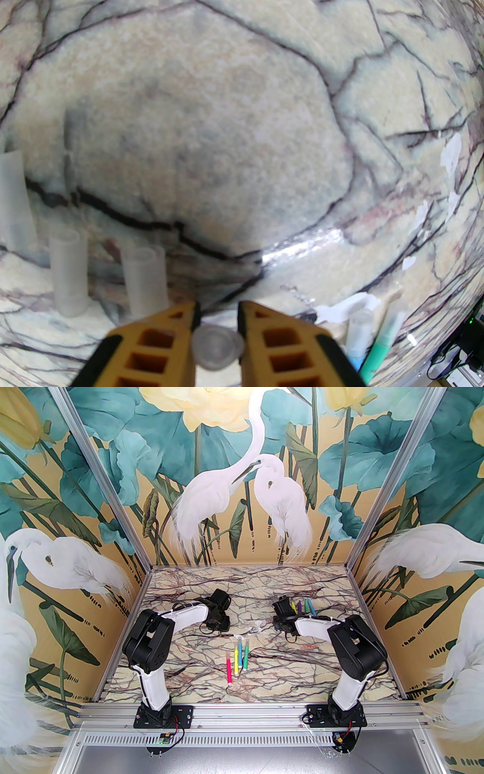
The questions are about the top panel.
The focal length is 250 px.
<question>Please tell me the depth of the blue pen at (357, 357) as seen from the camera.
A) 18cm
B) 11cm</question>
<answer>B) 11cm</answer>
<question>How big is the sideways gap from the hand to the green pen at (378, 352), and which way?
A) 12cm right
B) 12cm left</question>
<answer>A) 12cm right</answer>
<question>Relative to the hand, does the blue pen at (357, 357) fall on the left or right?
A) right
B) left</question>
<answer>A) right</answer>
